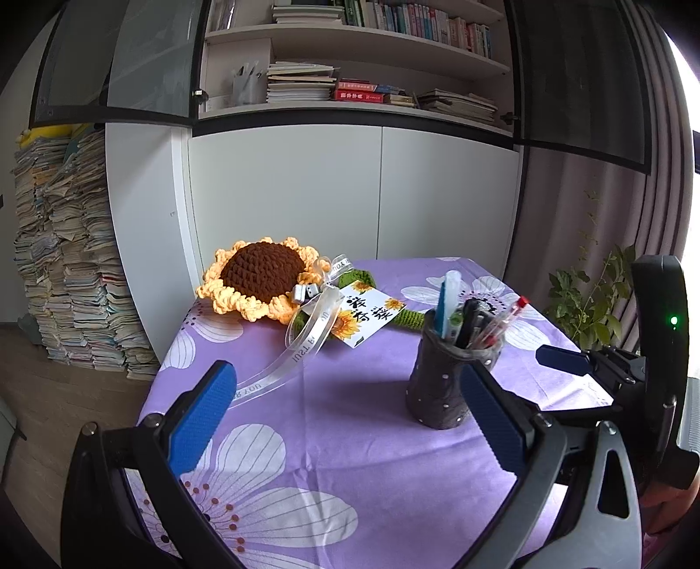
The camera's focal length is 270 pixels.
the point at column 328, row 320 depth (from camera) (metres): 0.293
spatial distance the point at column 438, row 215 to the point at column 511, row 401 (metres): 0.776
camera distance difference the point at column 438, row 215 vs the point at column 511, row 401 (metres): 0.701
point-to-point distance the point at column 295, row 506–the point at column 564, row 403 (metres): 0.297
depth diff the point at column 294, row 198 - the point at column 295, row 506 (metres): 0.520
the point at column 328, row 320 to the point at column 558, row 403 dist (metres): 0.290
